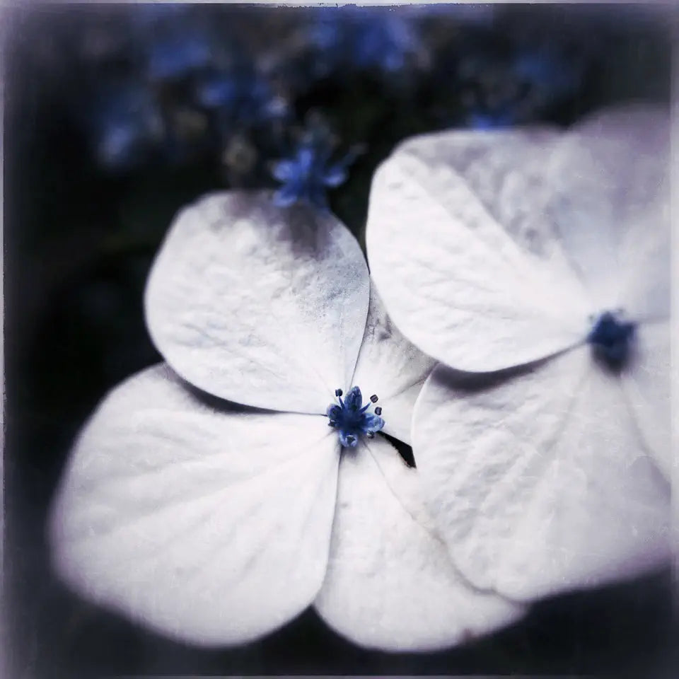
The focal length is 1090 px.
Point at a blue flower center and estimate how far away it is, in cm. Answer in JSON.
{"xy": [353, 417], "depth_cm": 9.2}
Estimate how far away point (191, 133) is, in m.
0.096
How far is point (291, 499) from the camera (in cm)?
9.2
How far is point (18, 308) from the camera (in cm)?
9.5
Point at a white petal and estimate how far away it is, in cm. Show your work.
Pixel: (196, 512)
Endpoints: (61, 486), (328, 537)
Apparent span = √((328 - 61)² + (537 - 486)²) = 272 px
Actual span ≈ 2.3 cm
Distance = focal length × actual span / apparent span = 1090 × 2.3 / 272 = 9.2 cm
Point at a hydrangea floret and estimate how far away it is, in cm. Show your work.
Pixel: (536, 341)
Endpoints: (518, 129), (561, 589)
Apparent span = √((561 - 518)² + (589 - 129)²) = 462 px
Actual span ≈ 3.9 cm
Distance = focal length × actual span / apparent span = 1090 × 3.9 / 462 = 9.2 cm
